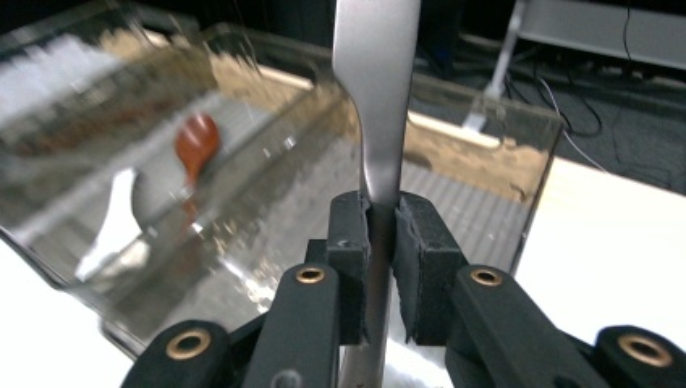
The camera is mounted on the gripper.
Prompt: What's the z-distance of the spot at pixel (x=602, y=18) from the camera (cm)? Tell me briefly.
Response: Roughly 132.0 cm.

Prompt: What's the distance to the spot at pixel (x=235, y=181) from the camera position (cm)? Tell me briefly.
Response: Depth: 24.0 cm.

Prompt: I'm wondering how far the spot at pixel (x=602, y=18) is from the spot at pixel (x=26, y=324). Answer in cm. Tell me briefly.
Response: Looks like 178.6 cm.

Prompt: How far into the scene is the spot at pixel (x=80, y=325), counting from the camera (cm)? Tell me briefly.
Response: Depth: 23.4 cm.

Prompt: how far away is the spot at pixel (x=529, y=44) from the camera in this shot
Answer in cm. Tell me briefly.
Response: Somewhere near 164.5 cm.

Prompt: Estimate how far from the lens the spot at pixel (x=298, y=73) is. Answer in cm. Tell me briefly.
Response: Approximately 34.9 cm.

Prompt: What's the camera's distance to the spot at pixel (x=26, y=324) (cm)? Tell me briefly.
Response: Looks like 23.7 cm.

